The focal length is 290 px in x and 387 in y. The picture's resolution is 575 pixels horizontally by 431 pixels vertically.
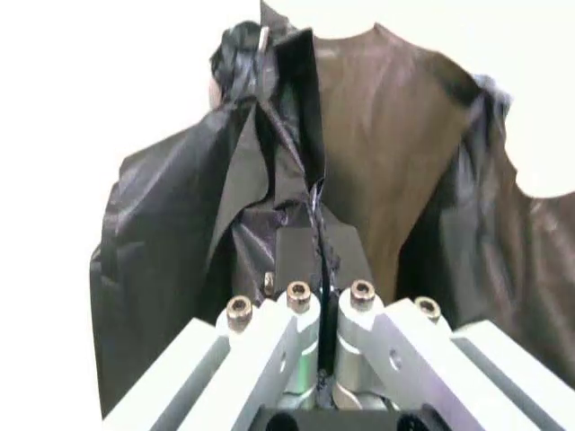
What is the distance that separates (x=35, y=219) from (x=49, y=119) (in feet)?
0.226

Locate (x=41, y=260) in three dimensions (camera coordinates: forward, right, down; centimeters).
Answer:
(26.5, -22.5, 2.9)

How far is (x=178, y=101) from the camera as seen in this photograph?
27.8 centimetres

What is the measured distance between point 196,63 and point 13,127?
0.150 m

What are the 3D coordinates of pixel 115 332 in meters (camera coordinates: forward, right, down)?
(0.273, -0.161, 0.081)

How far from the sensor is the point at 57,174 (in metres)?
0.251

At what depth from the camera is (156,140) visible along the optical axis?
0.280 meters

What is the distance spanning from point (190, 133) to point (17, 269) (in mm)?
180

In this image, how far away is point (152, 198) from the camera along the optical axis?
0.254 metres

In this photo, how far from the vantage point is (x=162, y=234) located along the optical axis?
0.260 metres

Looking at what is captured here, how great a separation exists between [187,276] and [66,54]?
0.168 m

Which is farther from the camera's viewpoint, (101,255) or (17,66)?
(101,255)

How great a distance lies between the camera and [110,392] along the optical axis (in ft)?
0.960

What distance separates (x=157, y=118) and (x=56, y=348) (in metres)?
0.206

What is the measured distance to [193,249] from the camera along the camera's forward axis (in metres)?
0.272

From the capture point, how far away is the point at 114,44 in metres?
0.242

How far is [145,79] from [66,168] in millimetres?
90

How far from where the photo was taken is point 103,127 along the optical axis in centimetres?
25.7

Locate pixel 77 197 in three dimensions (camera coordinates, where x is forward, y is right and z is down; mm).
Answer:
(264, -191, -15)

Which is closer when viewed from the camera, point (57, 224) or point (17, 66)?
point (17, 66)
